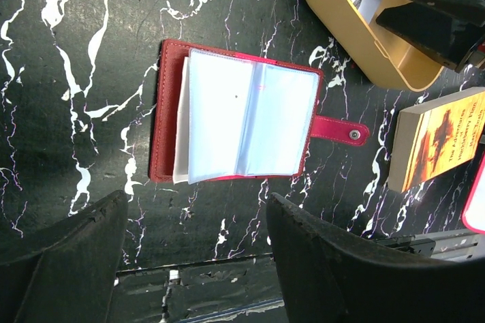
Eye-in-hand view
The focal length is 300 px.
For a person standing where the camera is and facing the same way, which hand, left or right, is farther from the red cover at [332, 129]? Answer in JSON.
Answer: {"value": "left"}
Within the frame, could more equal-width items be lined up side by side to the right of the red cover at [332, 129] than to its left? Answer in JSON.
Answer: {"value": "no"}
